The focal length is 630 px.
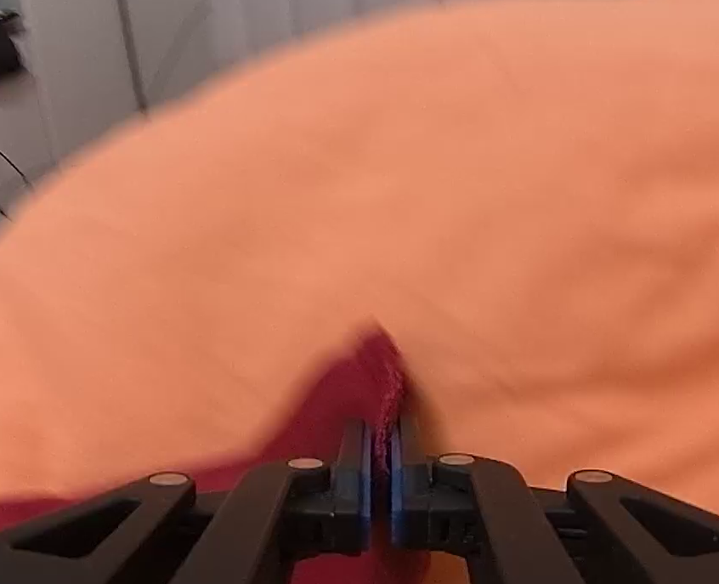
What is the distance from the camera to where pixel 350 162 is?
9.19 inches

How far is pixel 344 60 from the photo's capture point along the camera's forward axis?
263 millimetres

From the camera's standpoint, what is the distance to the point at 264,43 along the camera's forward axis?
3.541 feet

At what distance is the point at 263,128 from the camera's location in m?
0.257

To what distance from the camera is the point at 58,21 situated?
55.12 inches

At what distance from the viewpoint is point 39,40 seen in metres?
1.380

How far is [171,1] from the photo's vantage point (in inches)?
61.89

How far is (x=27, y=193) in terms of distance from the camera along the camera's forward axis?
1.438m

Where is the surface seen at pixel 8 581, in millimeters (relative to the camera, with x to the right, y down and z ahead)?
(-40, 33, 58)

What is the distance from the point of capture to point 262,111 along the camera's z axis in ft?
0.866
